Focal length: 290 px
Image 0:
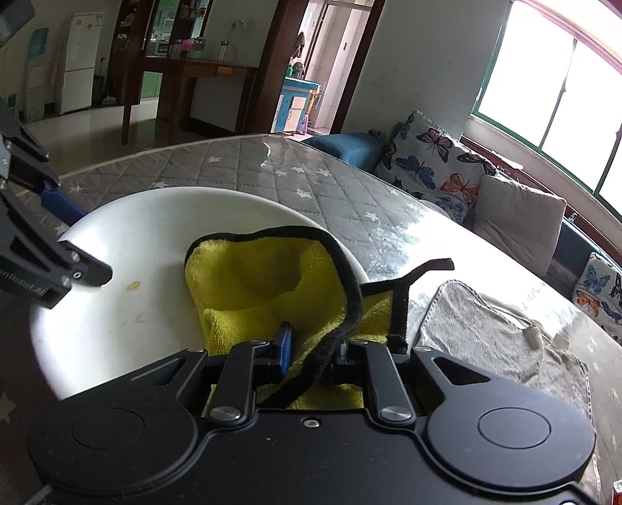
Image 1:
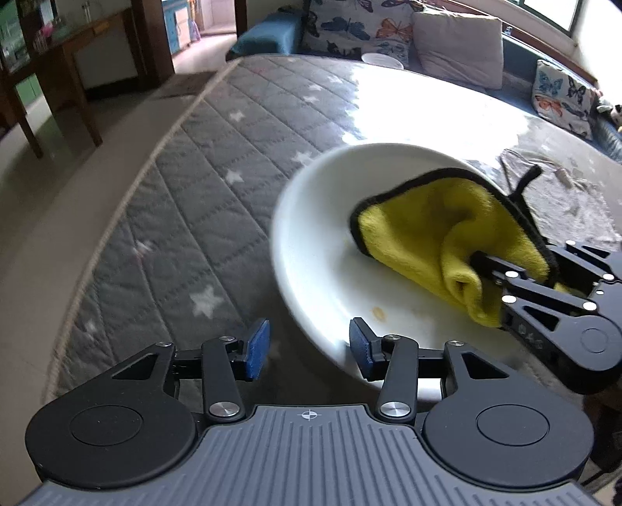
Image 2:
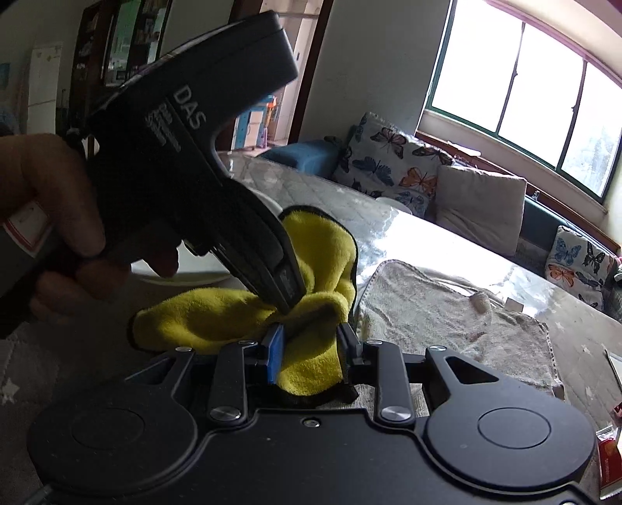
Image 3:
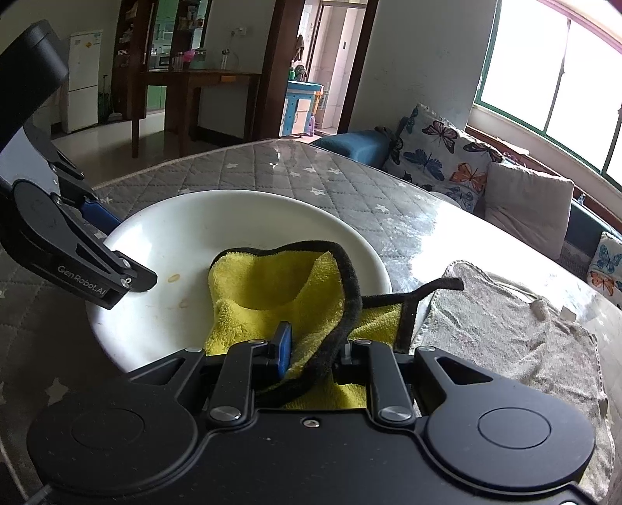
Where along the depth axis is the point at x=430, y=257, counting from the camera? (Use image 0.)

35.8 cm

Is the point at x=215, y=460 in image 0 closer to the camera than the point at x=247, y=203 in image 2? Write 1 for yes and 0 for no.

1

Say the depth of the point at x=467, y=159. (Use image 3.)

138.2 cm

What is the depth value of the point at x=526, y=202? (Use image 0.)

125.0 cm

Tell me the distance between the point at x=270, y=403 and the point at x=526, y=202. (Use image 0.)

170.8 cm

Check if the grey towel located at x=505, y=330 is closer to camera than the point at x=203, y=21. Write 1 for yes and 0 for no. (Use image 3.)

1

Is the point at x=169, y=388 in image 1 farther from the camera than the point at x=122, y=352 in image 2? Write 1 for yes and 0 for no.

0

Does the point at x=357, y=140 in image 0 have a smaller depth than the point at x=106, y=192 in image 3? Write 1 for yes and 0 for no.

0

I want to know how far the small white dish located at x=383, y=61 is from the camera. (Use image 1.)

111.7 cm

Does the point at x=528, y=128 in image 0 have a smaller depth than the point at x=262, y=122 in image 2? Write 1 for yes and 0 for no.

1

